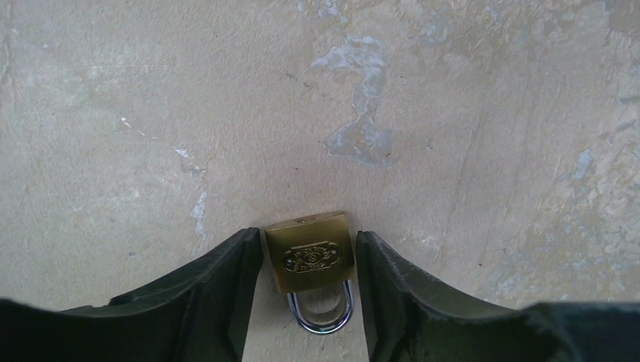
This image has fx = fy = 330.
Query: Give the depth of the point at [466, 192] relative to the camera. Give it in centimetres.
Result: Its depth is about 15.8 centimetres.
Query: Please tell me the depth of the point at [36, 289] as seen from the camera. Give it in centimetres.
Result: Approximately 14.7 centimetres.
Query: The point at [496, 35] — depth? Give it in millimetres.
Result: Somewhere near 149 millimetres.
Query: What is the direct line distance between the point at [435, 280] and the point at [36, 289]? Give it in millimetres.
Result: 173 millimetres
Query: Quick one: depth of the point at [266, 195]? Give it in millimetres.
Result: Estimated at 150 millimetres.
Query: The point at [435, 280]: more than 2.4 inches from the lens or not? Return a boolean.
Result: True
